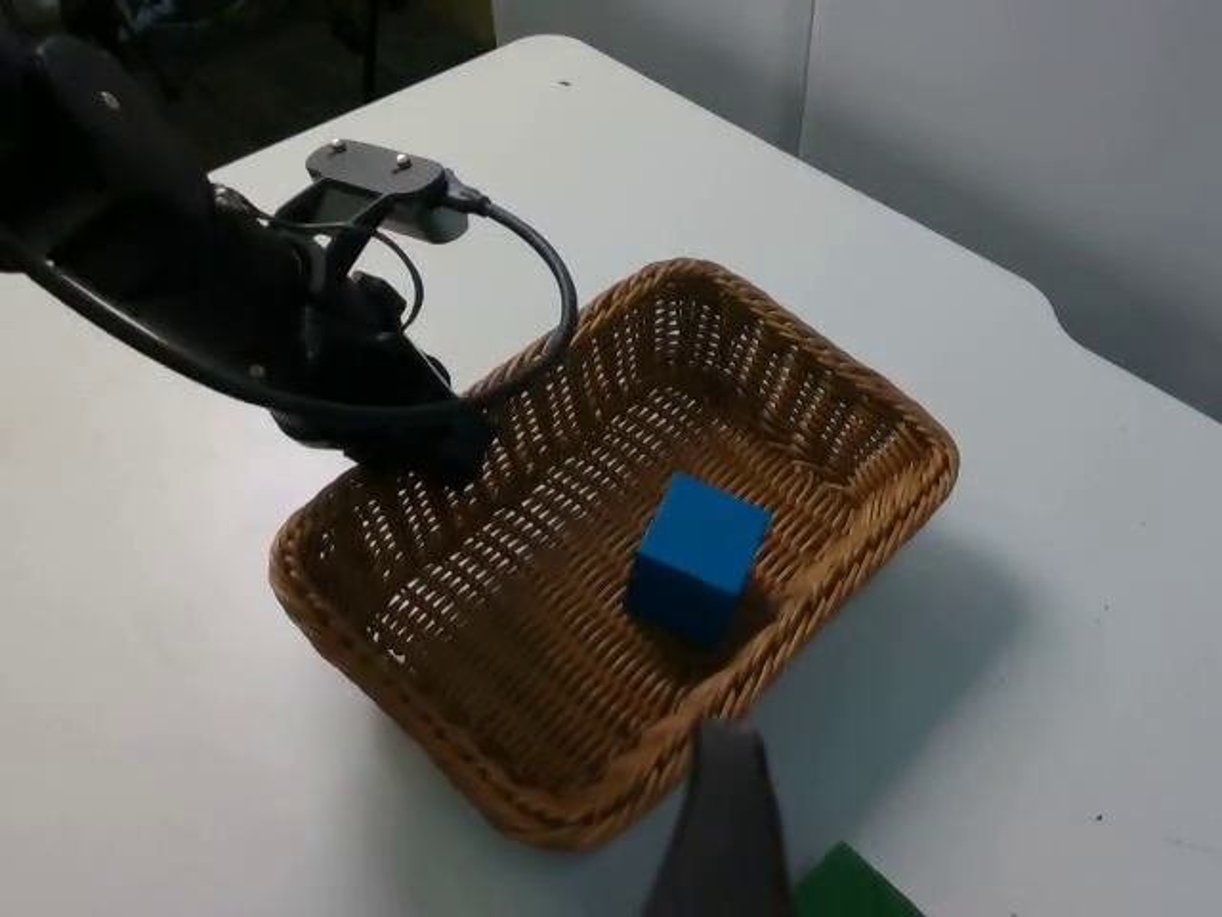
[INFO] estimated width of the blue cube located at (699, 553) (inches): 2
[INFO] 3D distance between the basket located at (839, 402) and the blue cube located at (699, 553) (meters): 0.14
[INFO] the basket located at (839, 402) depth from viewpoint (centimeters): 61
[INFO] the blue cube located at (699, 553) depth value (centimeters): 53
